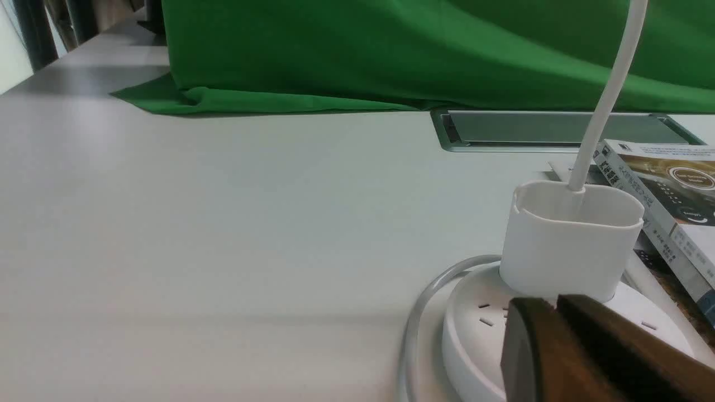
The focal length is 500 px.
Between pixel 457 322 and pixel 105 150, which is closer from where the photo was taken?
pixel 457 322

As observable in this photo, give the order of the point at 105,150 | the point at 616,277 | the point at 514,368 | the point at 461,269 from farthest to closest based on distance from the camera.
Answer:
the point at 105,150, the point at 461,269, the point at 616,277, the point at 514,368

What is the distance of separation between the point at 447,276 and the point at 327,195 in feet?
0.486

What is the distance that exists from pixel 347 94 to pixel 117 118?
27.7 cm

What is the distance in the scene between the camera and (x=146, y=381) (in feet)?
0.980

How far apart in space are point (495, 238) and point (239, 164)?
10.41 inches

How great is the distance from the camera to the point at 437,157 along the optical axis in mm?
529

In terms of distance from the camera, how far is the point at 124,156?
1.731 feet

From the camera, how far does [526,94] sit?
603 mm

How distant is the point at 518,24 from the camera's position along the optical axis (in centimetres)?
55.7

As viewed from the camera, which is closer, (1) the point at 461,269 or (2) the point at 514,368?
(2) the point at 514,368

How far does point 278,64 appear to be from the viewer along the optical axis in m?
0.602

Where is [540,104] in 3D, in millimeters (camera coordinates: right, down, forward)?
(219, -124, 612)

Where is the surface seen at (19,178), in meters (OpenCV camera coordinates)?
(-0.330, -0.028, 0.491)

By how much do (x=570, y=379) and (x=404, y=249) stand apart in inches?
12.53

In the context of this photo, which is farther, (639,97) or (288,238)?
(639,97)

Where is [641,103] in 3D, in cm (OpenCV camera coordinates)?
(34.3, -12.7, 61.8)

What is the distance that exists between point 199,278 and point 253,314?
0.191 feet

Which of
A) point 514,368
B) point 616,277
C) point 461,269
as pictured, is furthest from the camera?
point 461,269

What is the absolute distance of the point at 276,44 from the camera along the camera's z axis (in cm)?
58.5

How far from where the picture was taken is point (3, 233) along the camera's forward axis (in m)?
0.418

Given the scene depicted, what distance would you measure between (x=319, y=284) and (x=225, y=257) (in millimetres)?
81

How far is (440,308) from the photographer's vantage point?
1.123 feet
